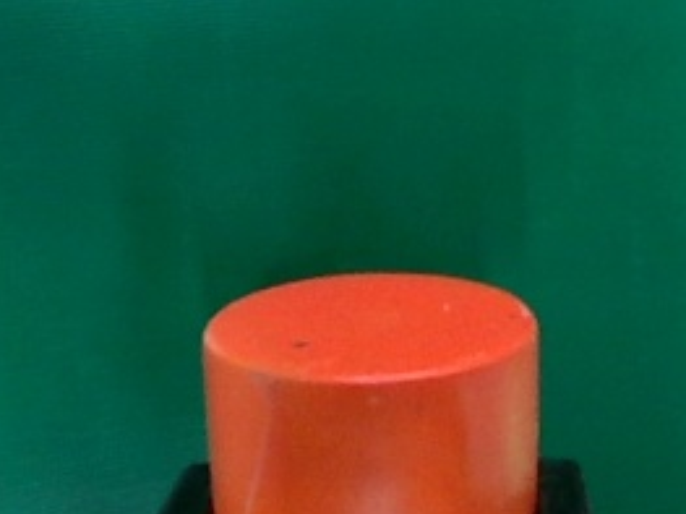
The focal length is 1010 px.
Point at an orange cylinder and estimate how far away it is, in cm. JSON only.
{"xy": [371, 397], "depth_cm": 11.7}
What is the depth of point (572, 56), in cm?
19.8
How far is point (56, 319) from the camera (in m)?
0.179
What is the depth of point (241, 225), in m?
0.186
